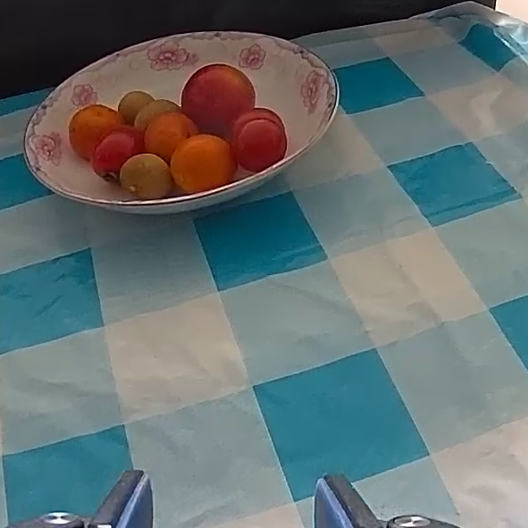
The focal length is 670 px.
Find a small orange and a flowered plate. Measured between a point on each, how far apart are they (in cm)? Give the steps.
Small orange: at (203, 163), depth ≈ 32.8 cm
Flowered plate: at (292, 82), depth ≈ 39.1 cm
Offset across the image ≈ 8.7 cm
Depth offset = 39.1 − 32.8 = 6.3 cm
Straight-line distance = √(offset across the image² + depth offset²) = √(8.7² + 6.3²) = 10.7 cm
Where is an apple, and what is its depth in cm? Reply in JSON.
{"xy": [217, 94], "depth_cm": 35.2}
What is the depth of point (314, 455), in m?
0.257
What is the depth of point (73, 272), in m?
0.339
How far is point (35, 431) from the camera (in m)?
0.279
